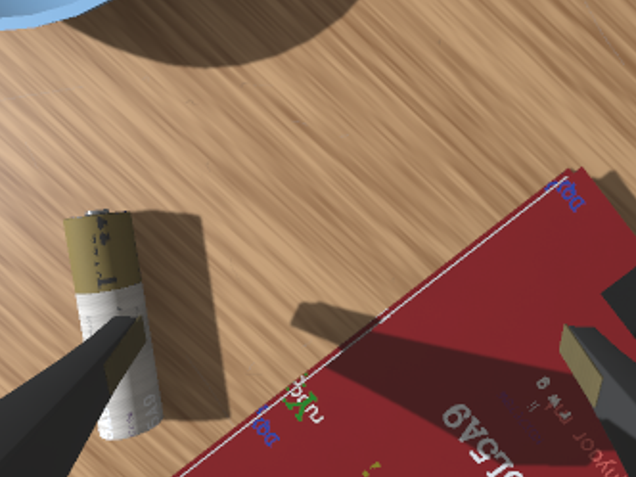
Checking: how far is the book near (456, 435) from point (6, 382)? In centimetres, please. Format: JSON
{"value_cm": 14.4}
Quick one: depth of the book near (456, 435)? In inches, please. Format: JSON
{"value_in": 6.0}
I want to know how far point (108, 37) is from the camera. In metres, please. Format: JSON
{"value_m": 0.156}
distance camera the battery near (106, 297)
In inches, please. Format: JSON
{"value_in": 5.8}
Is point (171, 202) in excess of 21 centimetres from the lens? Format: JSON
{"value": false}
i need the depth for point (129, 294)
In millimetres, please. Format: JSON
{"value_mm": 150}
